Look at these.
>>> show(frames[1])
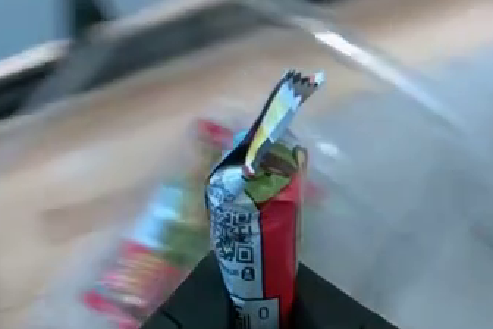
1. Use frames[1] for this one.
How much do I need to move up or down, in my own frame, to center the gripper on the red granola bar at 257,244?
1 in up.
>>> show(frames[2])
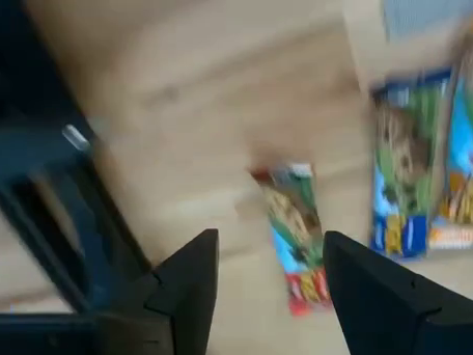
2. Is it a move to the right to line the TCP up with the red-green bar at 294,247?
Yes.
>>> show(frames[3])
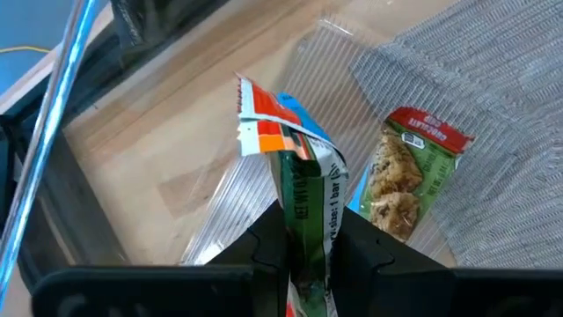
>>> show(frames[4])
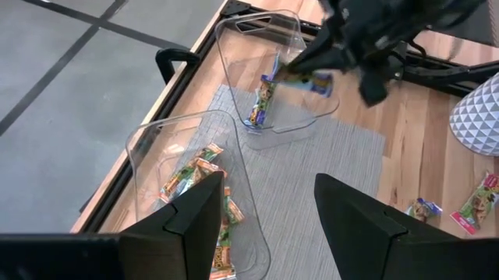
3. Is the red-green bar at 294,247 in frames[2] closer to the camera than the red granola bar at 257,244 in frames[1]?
No.
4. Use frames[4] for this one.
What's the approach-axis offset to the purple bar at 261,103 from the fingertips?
Approx. 17 in.
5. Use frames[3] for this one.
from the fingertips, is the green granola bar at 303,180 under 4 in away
Yes.
